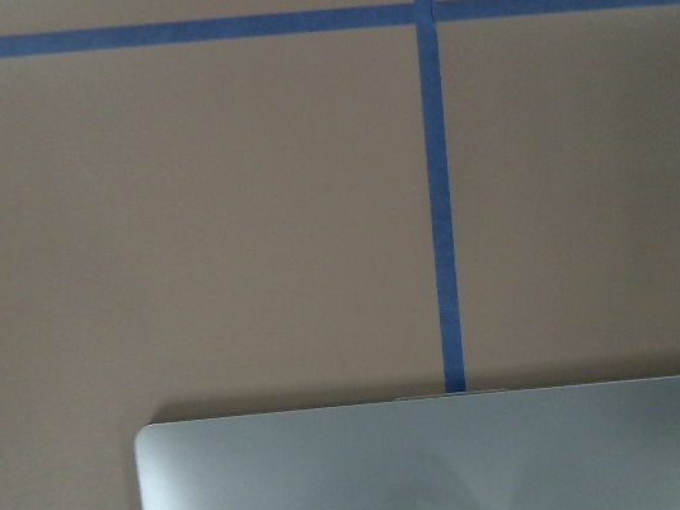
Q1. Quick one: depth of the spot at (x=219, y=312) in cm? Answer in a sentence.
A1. The distance between the lens and the spot at (x=219, y=312) is 28.9 cm.

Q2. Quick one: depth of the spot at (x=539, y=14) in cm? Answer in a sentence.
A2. The distance between the lens and the spot at (x=539, y=14) is 29.1 cm.

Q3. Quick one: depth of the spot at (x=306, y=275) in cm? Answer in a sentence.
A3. The distance between the lens and the spot at (x=306, y=275) is 29.0 cm.

